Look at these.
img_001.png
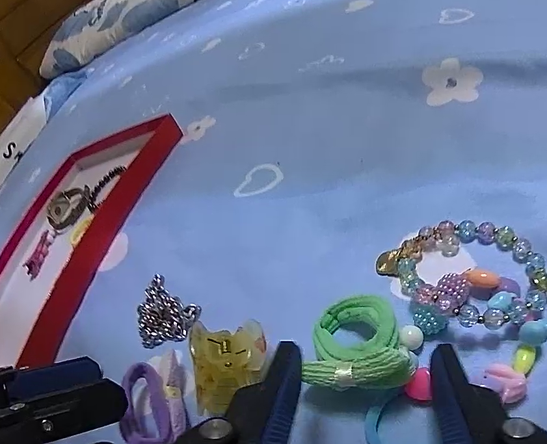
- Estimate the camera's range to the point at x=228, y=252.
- Looks like 239mm.
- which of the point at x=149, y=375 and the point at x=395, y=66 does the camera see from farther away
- The point at x=395, y=66, by depth.
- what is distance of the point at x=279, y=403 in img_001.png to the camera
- Estimated at 93mm.
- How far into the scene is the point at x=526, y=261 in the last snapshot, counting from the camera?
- About 137mm from the camera.
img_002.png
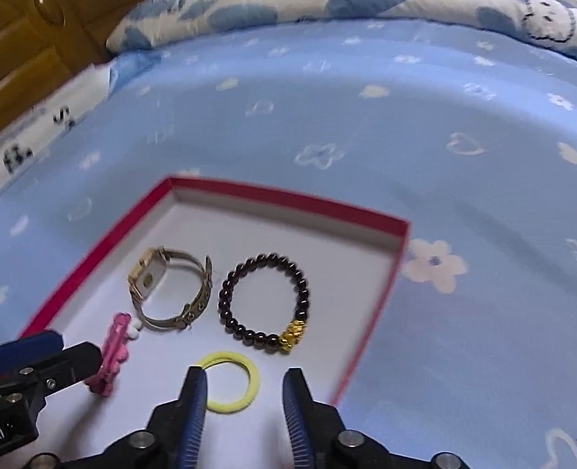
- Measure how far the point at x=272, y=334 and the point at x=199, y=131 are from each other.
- I get 309mm.
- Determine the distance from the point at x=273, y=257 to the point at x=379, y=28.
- It comes to 649mm.
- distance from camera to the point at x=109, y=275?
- Its depth is about 245mm.
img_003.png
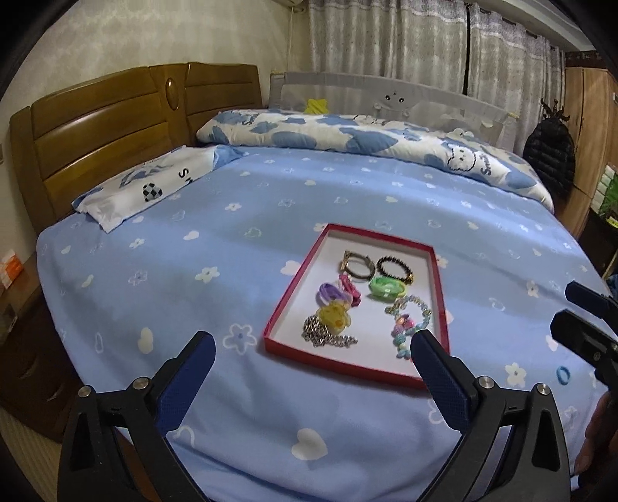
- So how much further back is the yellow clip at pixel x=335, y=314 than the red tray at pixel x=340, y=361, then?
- The yellow clip at pixel x=335, y=314 is farther by 52mm.
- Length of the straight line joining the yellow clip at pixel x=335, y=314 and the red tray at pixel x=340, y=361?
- That's roughly 66mm.
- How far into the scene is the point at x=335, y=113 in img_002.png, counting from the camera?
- Approximately 356mm.
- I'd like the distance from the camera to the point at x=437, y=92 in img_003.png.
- 1148mm.
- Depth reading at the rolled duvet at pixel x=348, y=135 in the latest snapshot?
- Estimated at 1003mm.
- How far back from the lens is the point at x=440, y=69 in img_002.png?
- It's 415mm away.
